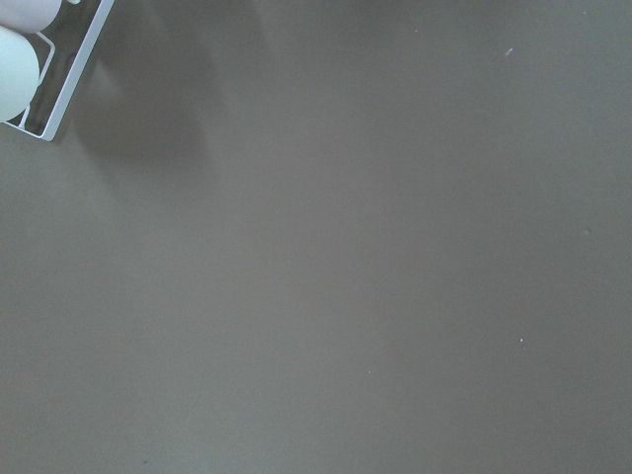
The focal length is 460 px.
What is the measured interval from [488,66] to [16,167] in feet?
1.451

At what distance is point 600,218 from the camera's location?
1.269 ft

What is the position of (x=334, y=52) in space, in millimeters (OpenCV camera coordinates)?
(16, -166, 409)

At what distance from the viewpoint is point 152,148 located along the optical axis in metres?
0.422

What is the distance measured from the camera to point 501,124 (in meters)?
0.395

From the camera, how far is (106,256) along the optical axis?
424 millimetres

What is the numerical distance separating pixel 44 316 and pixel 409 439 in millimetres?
351

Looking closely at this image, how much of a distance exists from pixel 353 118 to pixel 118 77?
22.1 cm

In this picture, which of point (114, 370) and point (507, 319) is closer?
point (507, 319)

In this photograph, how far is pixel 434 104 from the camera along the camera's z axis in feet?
1.314

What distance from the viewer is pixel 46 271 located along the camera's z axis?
1.409 ft

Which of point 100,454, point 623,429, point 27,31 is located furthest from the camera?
point 100,454

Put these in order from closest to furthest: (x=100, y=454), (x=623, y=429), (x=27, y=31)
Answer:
(x=27, y=31), (x=623, y=429), (x=100, y=454)

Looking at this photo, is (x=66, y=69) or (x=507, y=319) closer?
(x=507, y=319)

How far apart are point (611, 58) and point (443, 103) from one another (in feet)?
0.475

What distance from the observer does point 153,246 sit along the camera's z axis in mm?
421

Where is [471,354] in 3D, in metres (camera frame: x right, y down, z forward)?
(0.133, 0.098, 0.394)

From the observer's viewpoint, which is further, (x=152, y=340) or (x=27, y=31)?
(x=152, y=340)

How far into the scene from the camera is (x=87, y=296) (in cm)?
42.5

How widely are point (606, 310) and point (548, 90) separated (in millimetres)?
193

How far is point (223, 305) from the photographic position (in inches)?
16.29

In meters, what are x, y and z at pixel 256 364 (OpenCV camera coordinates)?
(-0.054, 0.112, 0.410)

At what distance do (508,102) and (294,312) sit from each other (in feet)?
0.853
